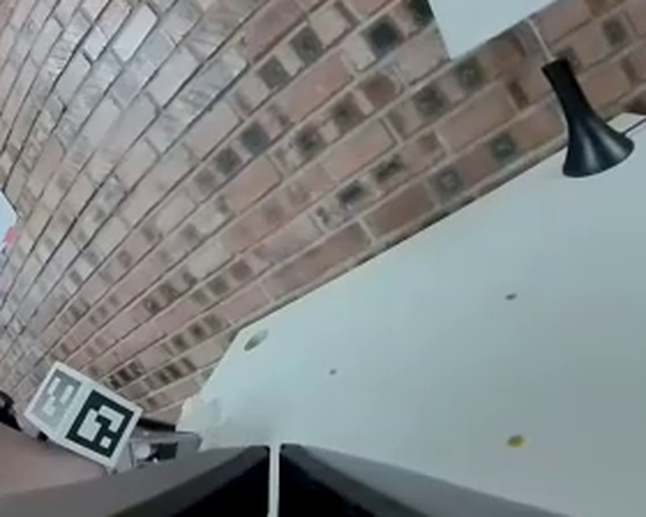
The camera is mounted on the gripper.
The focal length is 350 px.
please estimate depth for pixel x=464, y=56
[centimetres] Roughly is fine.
Around 47 cm
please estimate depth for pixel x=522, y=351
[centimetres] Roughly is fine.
Around 24 cm
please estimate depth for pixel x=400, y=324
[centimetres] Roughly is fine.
Around 38 cm
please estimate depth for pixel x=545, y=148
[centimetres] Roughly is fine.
Around 50 cm
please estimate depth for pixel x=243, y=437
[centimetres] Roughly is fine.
Around 37 cm
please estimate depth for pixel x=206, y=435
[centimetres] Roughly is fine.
Around 42 cm
